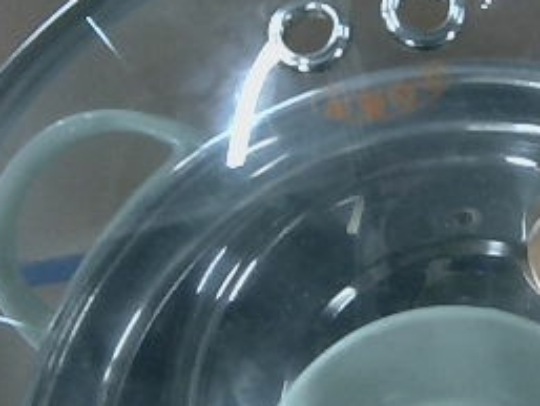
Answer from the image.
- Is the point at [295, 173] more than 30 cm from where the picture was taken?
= no
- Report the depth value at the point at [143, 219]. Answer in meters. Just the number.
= 0.235
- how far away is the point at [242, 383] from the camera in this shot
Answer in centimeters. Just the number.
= 25.4
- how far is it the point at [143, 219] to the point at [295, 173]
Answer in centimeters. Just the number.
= 3.7
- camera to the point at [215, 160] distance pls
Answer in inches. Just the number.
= 9.0
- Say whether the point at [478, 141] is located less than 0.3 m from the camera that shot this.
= yes
